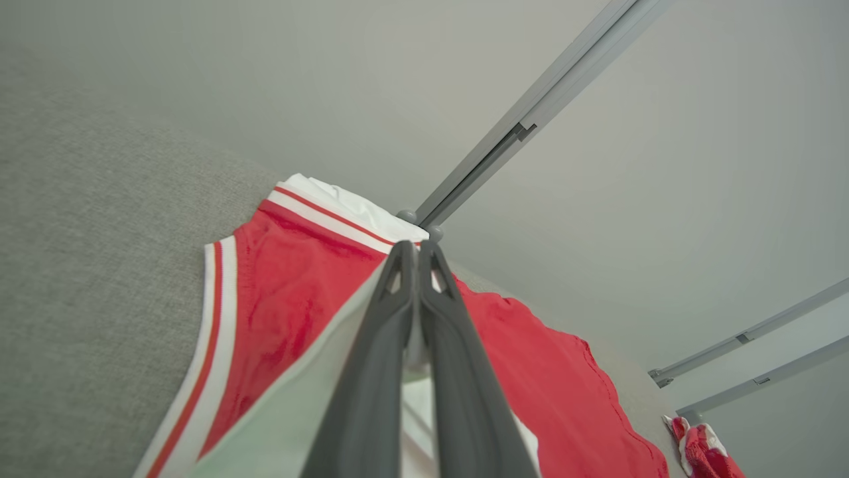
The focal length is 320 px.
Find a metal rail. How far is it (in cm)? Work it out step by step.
Pixel: (530, 119)
Edges: (524, 93), (550, 120)
Size in pixels = √((550 − 524)² + (120 − 93)²) = 37 px
Actual size ≈ 6.4 cm
Distance = focal length × actual size ÷ size in pixels = 320 × 6.4 ÷ 37 = 55.4 cm
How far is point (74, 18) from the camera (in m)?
0.407
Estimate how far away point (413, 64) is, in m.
0.474
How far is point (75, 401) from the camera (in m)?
0.109
